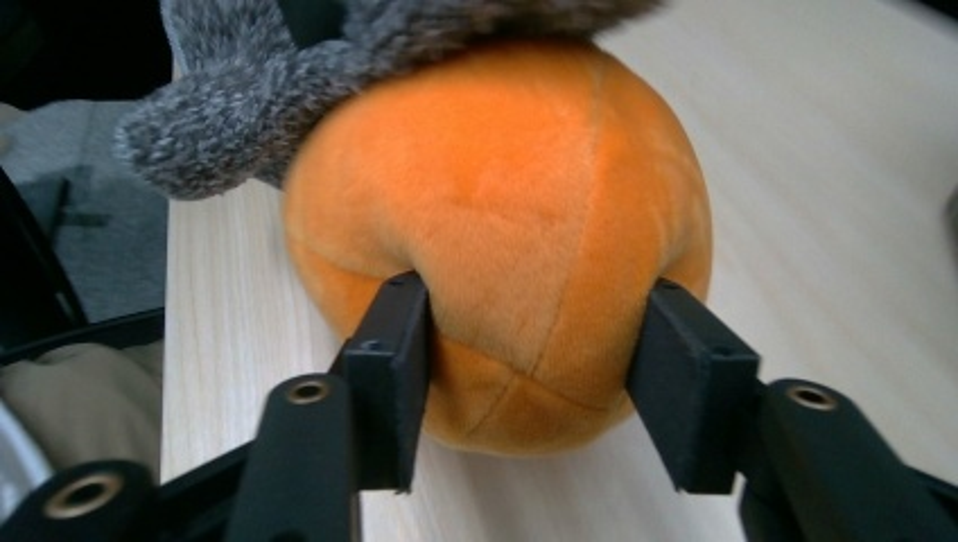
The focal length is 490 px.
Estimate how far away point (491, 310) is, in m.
0.082
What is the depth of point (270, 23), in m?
0.121
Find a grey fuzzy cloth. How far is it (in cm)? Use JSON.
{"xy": [213, 132], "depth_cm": 12.2}
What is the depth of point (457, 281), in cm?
8.3
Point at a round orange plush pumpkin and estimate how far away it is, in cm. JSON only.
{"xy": [500, 175], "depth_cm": 8.2}
